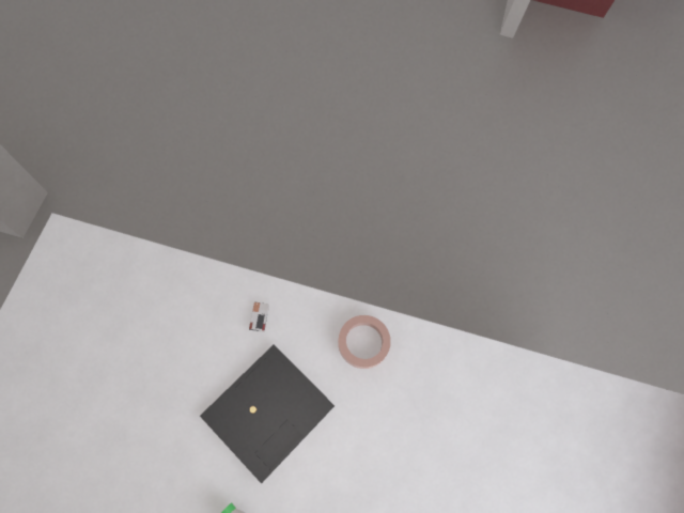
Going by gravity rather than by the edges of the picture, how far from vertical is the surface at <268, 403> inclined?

Approximately 90°.

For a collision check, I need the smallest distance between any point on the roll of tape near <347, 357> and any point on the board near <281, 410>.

Approximately 3.2 inches.

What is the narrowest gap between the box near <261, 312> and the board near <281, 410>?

Approximately 1.3 inches.

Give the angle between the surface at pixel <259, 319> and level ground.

Approximately 1°.

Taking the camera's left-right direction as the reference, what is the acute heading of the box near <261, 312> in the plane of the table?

Approximately 82°.

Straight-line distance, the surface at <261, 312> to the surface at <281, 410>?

Approximately 8.1 inches.

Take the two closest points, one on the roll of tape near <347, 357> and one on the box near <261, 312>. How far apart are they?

Approximately 6.1 inches.

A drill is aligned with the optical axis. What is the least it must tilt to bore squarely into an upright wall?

Approximately 69°.

